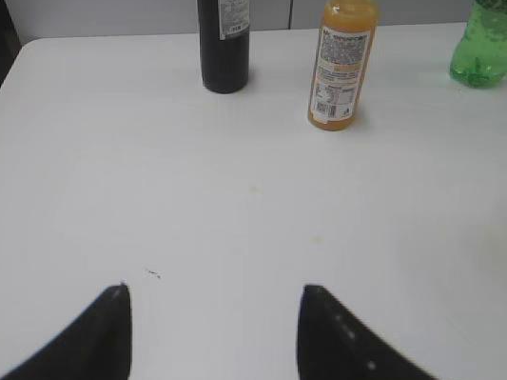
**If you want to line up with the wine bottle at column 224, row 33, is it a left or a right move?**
right

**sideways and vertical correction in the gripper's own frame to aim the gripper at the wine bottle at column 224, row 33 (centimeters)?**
right by 1.5, then up by 5.9

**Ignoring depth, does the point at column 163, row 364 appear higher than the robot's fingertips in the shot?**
no

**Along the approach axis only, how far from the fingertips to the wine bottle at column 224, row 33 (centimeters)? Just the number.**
44.2

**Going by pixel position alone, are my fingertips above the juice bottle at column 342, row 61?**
no

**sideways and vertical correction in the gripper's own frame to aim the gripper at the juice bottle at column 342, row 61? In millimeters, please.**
right by 126, then up by 36

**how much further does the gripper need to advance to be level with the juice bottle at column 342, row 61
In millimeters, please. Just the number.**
364

